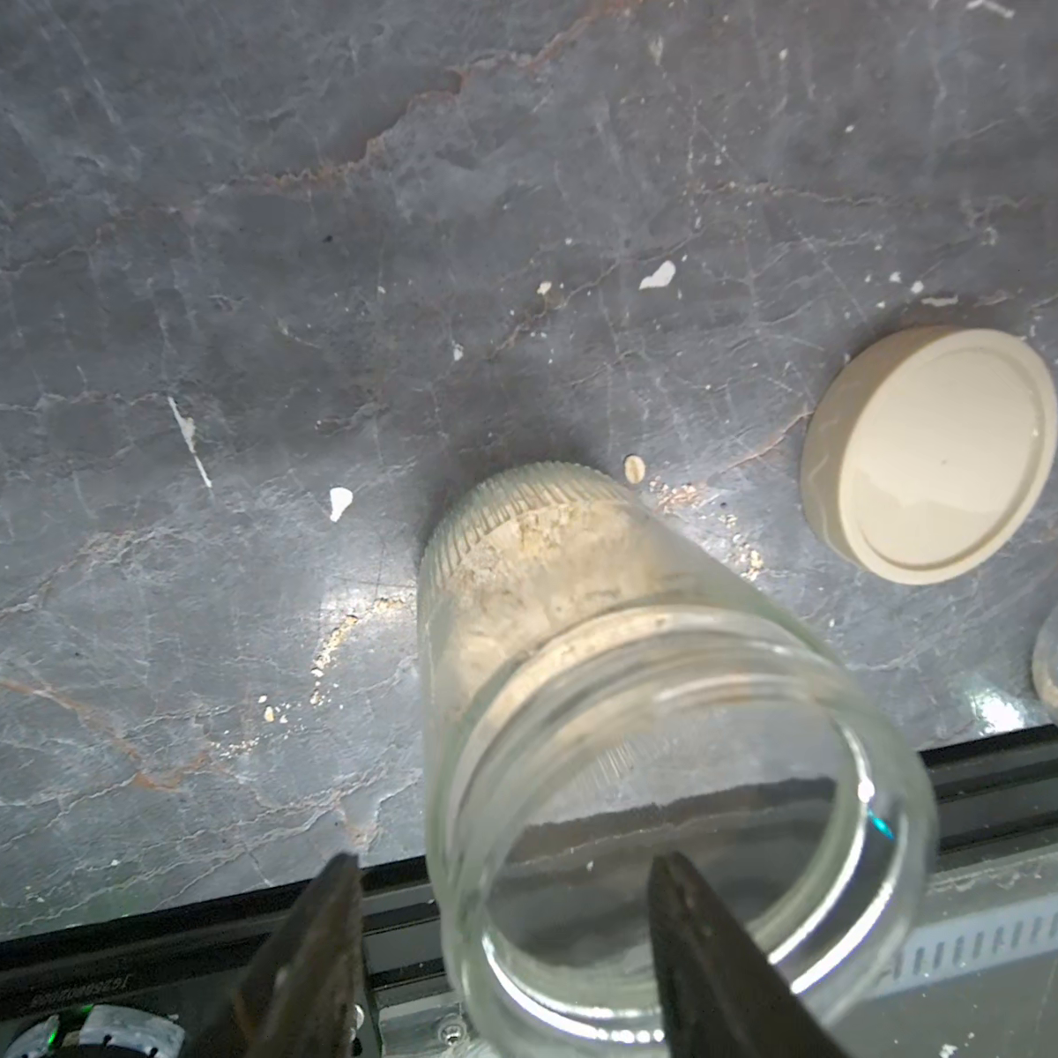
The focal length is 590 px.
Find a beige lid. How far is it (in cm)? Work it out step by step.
Location: (930, 443)
Edges: (824, 395), (1035, 500)
Apparent span = sqrt((1035 - 824)^2 + (500 - 395)^2) = 236 px
Actual span: about 8.2 cm
Distance = focal length * actual span / apparent span = 590 * 8.2 / 236 = 20.5 cm
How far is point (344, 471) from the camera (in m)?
0.181
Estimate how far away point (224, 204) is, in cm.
15.6
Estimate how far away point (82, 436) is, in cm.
16.7
